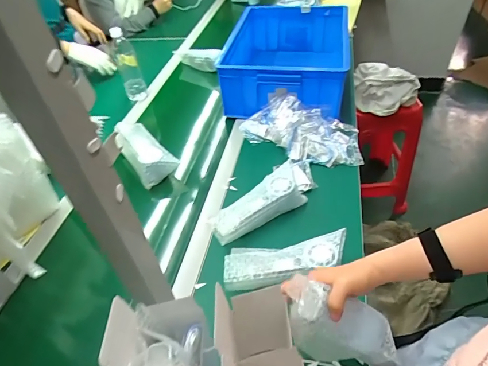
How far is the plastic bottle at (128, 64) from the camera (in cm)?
107.6
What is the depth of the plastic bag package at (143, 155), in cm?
85.6
